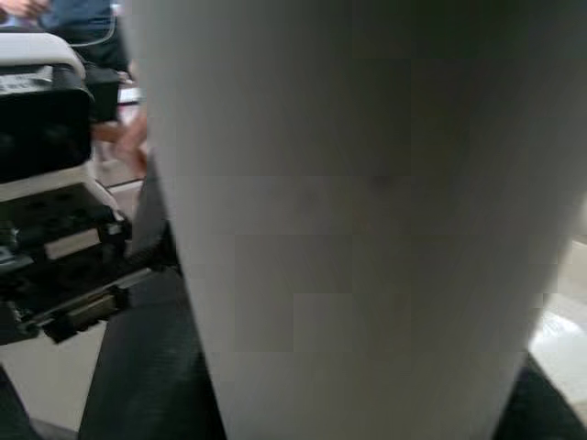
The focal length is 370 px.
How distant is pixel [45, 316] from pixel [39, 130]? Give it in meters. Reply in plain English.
About 0.071 m.
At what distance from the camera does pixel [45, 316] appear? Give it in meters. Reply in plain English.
Maybe 0.144 m.
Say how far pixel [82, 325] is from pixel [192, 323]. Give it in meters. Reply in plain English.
Estimated: 0.121 m.
